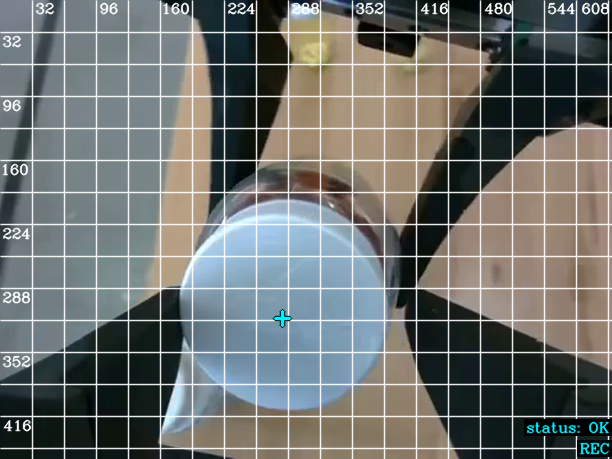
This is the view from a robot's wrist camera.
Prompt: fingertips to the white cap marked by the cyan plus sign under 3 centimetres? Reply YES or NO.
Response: YES

